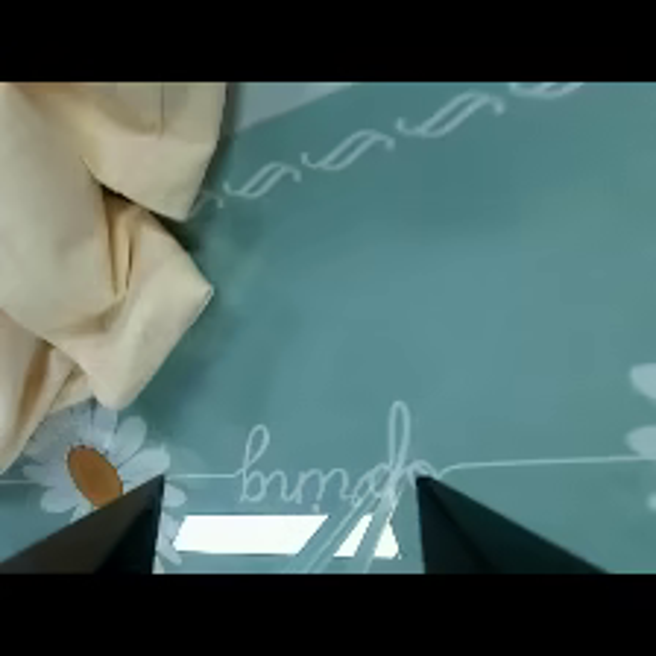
pixel 282,273 z distance from camera = 26.1 centimeters
depth reading for pixel 200,478 = 32.9 centimeters
pixel 622,481 distance from lens = 22.5 centimeters
pixel 449,188 z distance from camera = 22.0 centimeters
3D distance between pixel 560,314 and pixel 449,188 = 5.4 centimeters
pixel 560,314 camera depth = 21.5 centimeters
